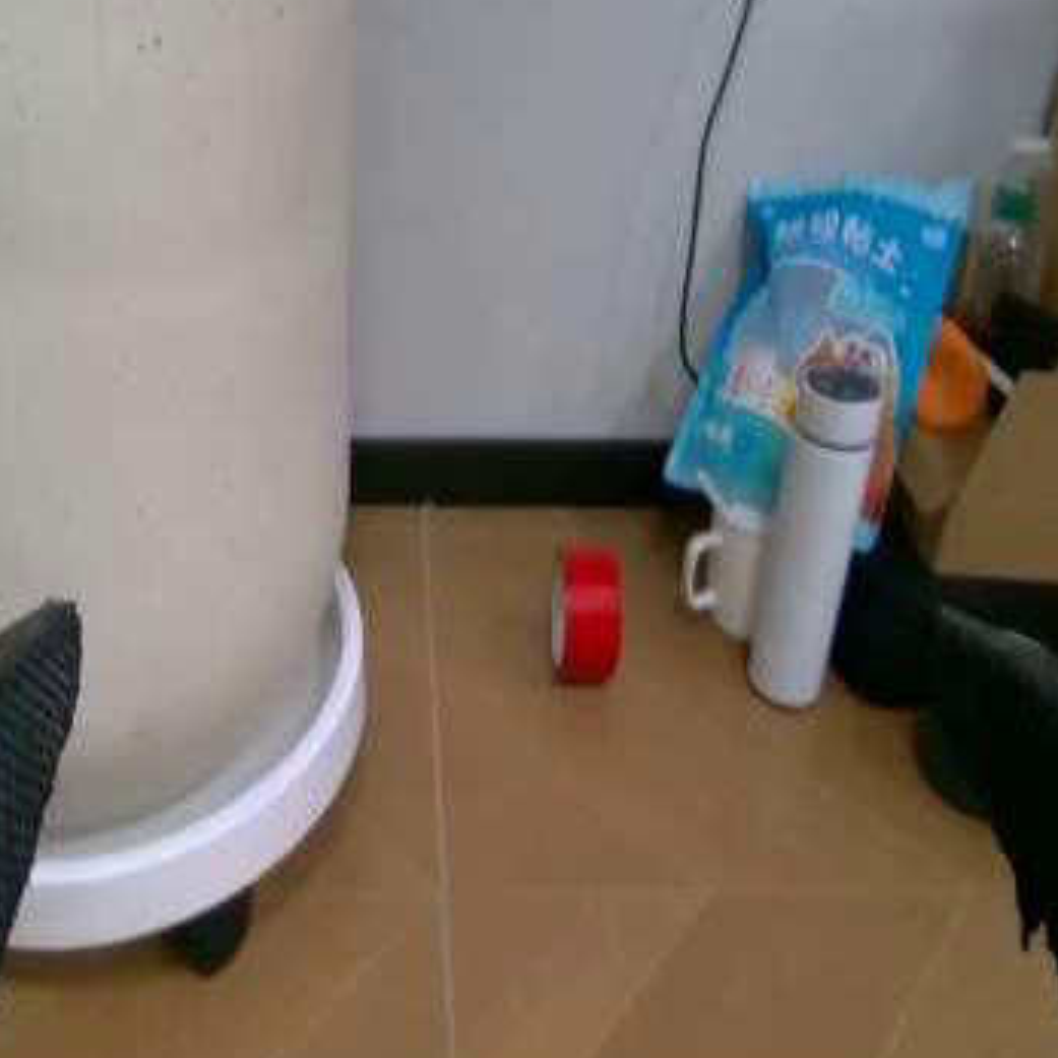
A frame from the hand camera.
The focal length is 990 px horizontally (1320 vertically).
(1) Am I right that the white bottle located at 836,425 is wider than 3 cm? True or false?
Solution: true
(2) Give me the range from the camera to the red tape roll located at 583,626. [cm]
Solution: about 86.0 cm
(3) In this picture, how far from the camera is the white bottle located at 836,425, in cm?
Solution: about 78.0 cm
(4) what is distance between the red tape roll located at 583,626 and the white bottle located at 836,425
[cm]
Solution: about 23.6 cm
